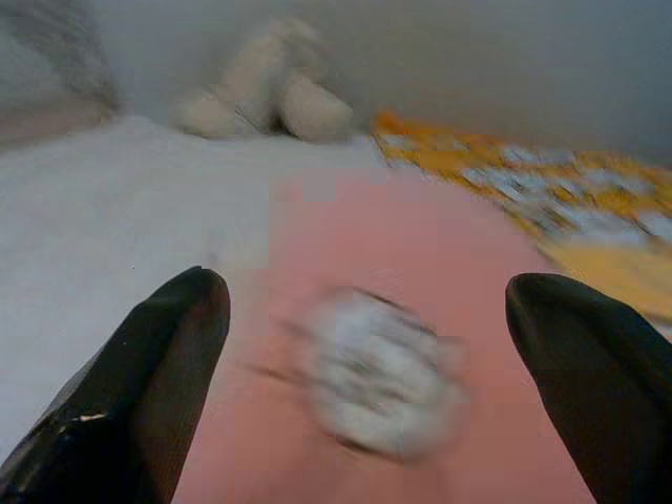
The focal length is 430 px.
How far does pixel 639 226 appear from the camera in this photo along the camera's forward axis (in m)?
0.772

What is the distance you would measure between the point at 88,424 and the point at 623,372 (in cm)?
7.9

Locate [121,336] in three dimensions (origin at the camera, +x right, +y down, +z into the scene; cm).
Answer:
(-3.5, 1.5, 7.0)

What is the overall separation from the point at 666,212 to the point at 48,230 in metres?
1.082

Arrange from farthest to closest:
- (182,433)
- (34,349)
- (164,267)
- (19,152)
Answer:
(19,152) → (164,267) → (34,349) → (182,433)

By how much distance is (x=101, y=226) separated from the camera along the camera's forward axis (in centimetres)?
55.8

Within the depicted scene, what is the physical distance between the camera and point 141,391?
0.198 ft

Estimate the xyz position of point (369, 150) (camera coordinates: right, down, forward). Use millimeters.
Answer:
(90, -242, 1081)

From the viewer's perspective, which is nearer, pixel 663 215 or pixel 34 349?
pixel 34 349

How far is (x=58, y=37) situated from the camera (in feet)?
3.432

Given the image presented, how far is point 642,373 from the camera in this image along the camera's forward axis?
0.064 m

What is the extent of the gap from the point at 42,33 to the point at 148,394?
124.9 centimetres

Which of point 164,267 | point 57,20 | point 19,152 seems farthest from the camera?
point 57,20

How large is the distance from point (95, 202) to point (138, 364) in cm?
65.6

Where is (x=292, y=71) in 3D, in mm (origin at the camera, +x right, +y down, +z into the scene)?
(-104, -441, 1078)

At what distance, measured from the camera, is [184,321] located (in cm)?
7.5

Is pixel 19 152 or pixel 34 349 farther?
pixel 19 152

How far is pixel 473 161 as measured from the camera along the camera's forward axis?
3.437 feet

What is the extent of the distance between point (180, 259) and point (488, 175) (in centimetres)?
71.2

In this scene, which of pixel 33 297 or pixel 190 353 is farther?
pixel 33 297

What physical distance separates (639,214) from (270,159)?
2.482ft

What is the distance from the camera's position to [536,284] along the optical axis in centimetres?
9.4

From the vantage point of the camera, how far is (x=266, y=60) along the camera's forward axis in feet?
3.416
